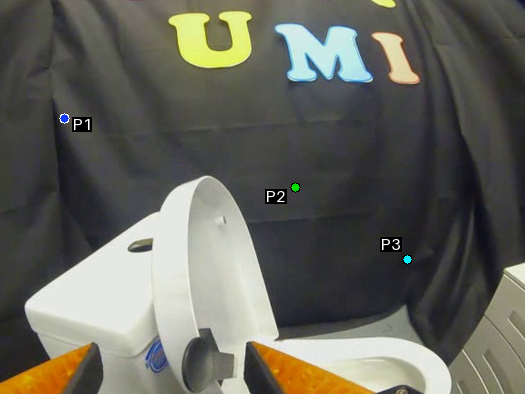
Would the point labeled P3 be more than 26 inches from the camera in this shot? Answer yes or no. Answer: Yes.
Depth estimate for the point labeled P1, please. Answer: 33.7 inches.
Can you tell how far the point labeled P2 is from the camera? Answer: 41.9 inches.
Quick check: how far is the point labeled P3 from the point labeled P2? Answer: 25.4 inches.
